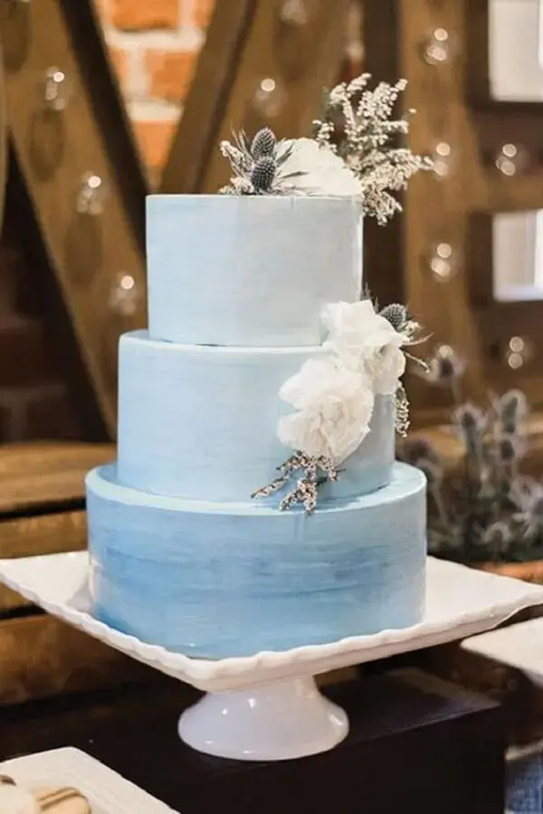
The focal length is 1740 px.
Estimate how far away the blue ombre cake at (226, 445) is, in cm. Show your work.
Opposite edges: (255, 194), (255, 654)
Actual size ≈ 32.3 cm
Size in pixels = 654 - 194 = 460 px
Distance from the camera = focal length × actual size / size in pixels = 1740 × 32.3 / 460 = 122.2 cm
